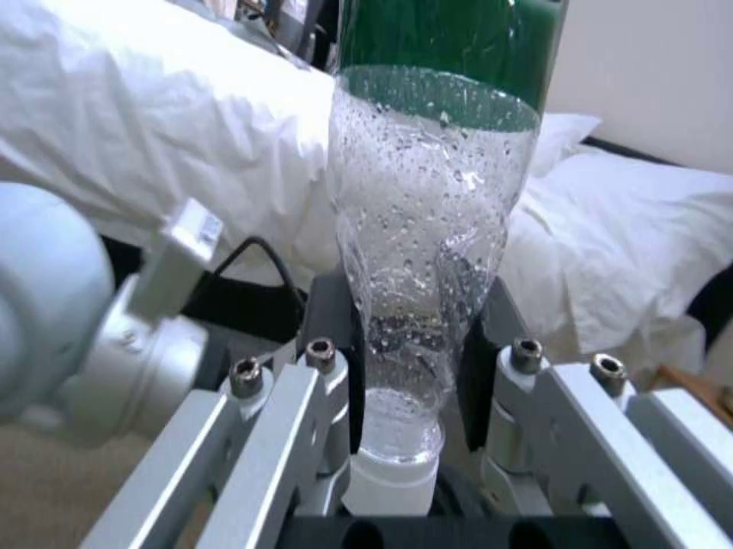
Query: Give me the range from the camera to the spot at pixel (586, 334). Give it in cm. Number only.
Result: 87.9
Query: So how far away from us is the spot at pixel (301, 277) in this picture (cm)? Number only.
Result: 76.5
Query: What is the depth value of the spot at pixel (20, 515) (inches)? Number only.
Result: 22.0
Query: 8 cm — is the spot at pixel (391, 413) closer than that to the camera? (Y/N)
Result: N
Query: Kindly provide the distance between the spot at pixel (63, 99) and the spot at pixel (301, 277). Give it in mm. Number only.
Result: 434
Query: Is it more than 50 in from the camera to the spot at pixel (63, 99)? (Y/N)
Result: N
